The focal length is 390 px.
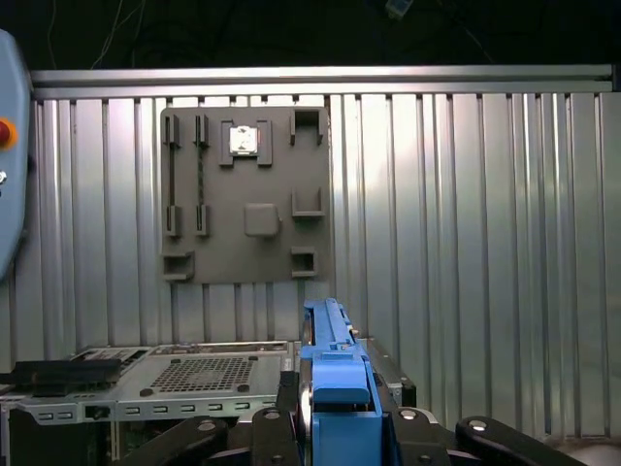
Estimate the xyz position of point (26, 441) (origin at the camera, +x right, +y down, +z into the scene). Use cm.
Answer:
(-25.2, 18.0, 33.8)

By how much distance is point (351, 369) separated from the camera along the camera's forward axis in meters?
0.12

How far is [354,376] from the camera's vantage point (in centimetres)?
12.2

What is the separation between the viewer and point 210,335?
0.47 metres

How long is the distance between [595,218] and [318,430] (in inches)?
21.23

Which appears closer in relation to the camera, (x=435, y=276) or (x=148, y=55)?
(x=435, y=276)

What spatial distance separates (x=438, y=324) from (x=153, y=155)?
415mm

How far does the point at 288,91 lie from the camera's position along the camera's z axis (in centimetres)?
48.2

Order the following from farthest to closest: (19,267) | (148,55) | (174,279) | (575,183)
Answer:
(148,55) → (575,183) → (19,267) → (174,279)

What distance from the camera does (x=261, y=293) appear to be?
478mm

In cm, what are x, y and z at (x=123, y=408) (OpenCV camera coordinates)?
(-14.9, 13.6, 30.4)

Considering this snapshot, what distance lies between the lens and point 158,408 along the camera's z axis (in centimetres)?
30.5

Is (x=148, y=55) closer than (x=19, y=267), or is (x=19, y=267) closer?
(x=19, y=267)

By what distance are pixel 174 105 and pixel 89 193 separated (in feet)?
0.49

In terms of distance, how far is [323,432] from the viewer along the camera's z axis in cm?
11.5

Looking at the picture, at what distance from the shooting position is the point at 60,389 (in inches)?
12.47

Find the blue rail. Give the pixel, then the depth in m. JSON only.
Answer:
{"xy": [337, 389], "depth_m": 0.118}

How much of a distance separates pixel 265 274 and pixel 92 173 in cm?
24.7
